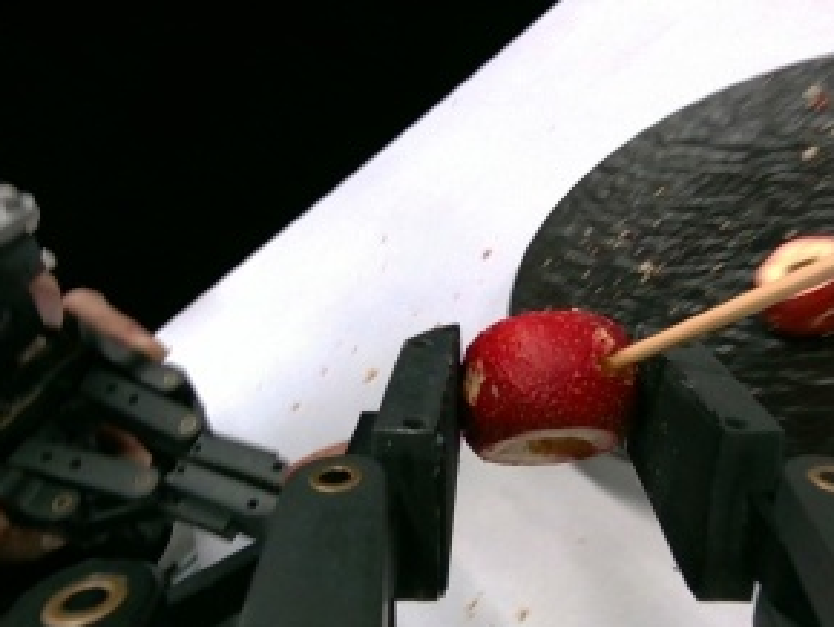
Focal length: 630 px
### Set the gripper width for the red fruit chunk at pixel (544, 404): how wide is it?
It measures about 1.0 in.

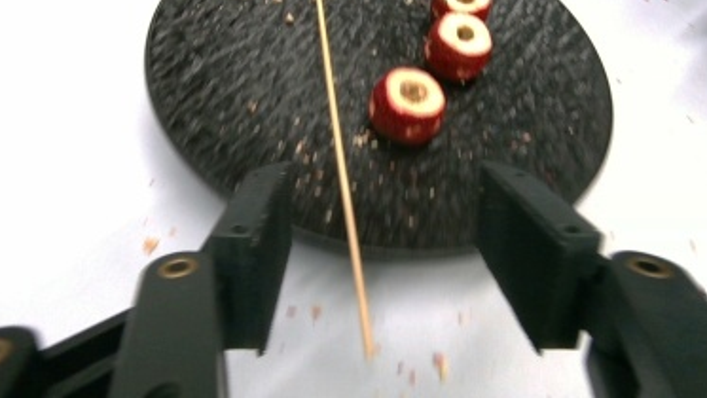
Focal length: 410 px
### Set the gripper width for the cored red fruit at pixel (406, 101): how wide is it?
It measures about 1.2 in.

